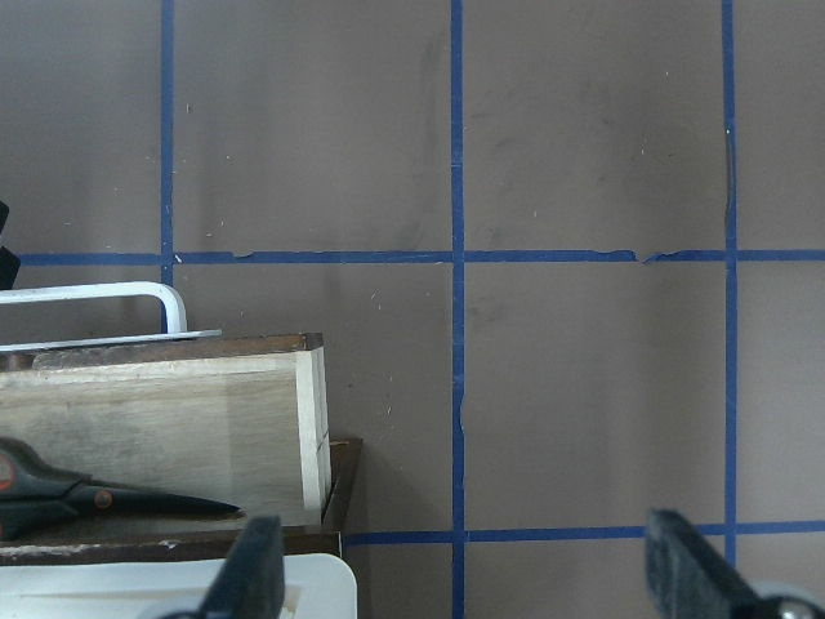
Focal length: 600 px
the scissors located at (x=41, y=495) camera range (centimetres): 34.5
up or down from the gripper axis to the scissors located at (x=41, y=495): down
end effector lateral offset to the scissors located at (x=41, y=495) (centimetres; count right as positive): -23.0
